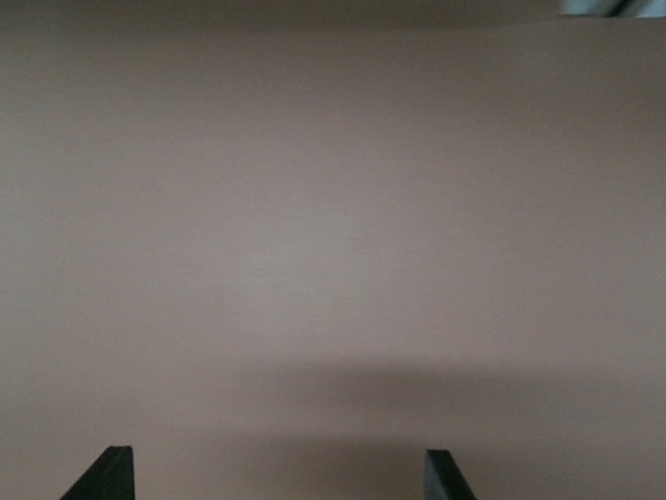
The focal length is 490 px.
the spot at pixel (182,132) z distance from camera: 37 cm.
the spot at pixel (322,76) range from camera: 37 cm.
the spot at pixel (149,1) distance from the spot at pixel (165,105): 8 cm.
